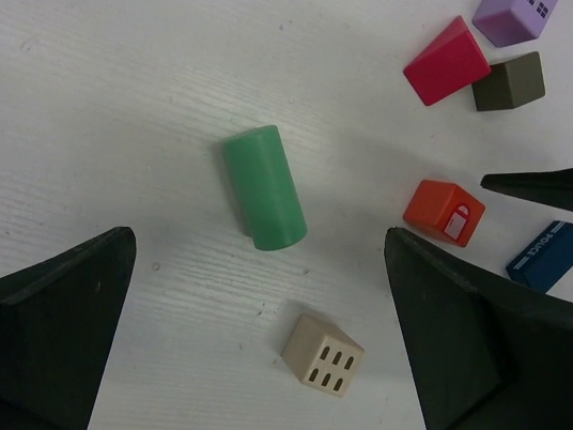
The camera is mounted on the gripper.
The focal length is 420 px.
If you scatter-plot the objects' pixel coordinates on matplotlib's default y-up axes without inverting them, which of the green cylinder @ x=266, y=188 or the purple block @ x=514, y=9 is plotted lower? the purple block
Would the left-right distance between the blue block @ x=546, y=255 and the orange-red cube @ x=443, y=213 start shrinking if the blue block @ x=546, y=255 rolled toward the left of the picture? yes
To move the blue block @ x=546, y=255 toward the middle of the image, do I slide it left or right? left
With 12 o'clock as straight ahead, which is closer to the direction of the orange-red cube @ x=443, y=213 for a viewer in front of the camera looking back at it: 3 o'clock or 9 o'clock? 9 o'clock
To set a sponge in the same half of the image as the magenta block @ x=445, y=59, should the robot put it in the right or left half? right
After a horizontal flip of the picture, which one should I tell a viewer is the leftmost, the green cylinder @ x=266, y=188 or the magenta block @ x=445, y=59? the magenta block
